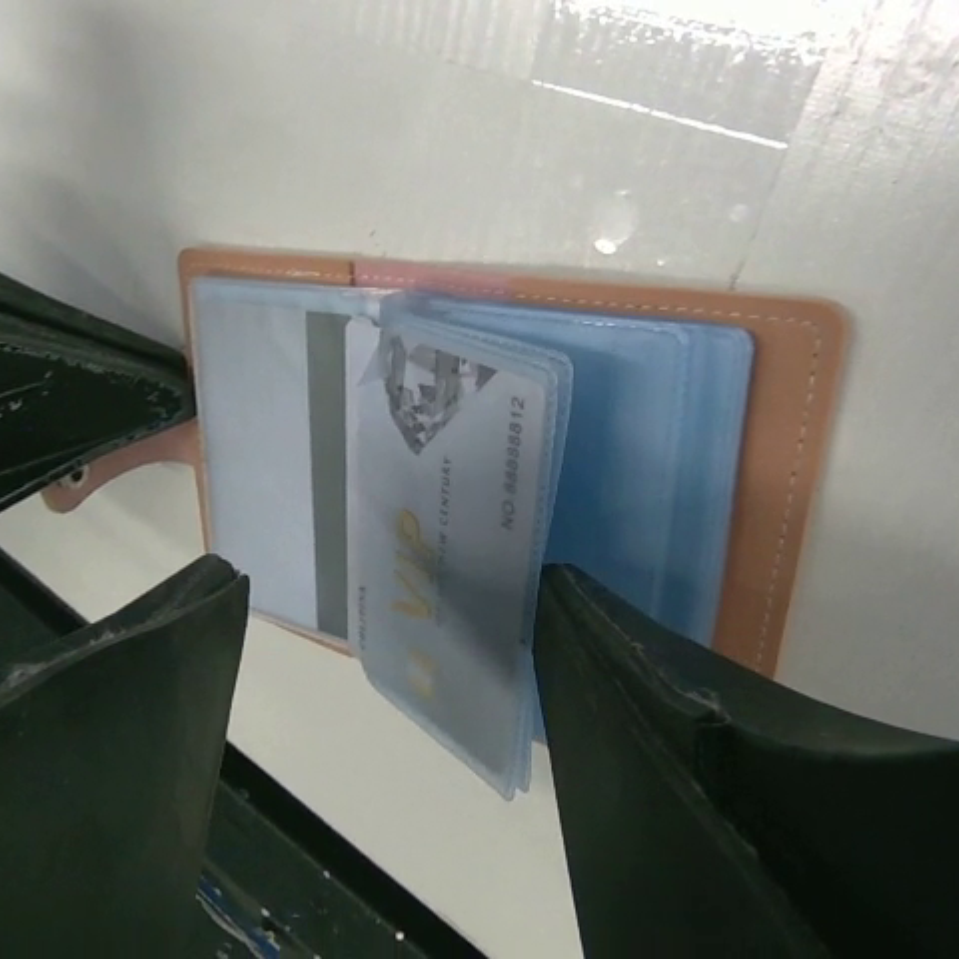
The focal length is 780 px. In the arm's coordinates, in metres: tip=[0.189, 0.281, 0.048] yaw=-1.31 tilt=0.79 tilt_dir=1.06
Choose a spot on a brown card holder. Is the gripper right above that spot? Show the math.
Brown card holder: pixel (800, 334)
Spot straight below the gripper: (425, 553)
Offset right in the picture ≈ 0.058 m
Offset up in the picture ≈ 0.048 m
Picture right, in the arm's axes = (cos(yaw), sin(yaw)) = (cos(-1.31), sin(-1.31)) = (0.258, -0.966)
Picture up, in the arm's axes = (-sin(yaw), cos(yaw)) = (0.966, 0.258)
Move = offset right × picture right + offset up × picture up = 0.058 × (0.258, -0.966) + 0.048 × (0.966, 0.258) = (0.061, -0.044) m
Goal = tip + move = (0.189, 0.281) + (0.061, -0.044) = (0.250, 0.237) m
Distance to move = √(0.061² + (-0.044)²) = 0.075 m
Lined up (within 0.02 m)? 0.075 ≥ 0.02, so no
